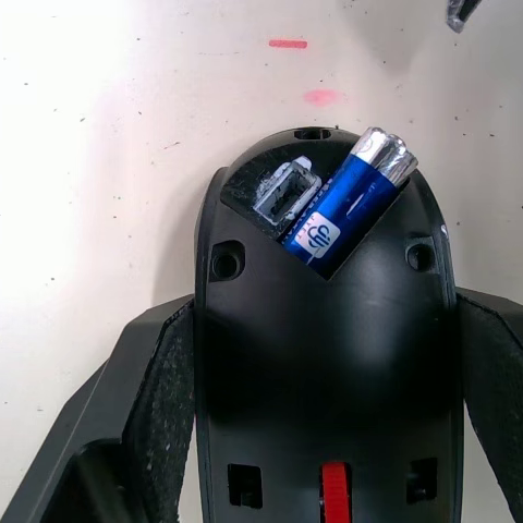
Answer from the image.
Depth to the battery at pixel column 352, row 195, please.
84 millimeters
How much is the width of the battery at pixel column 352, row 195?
12 millimeters
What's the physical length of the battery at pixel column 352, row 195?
31 millimeters
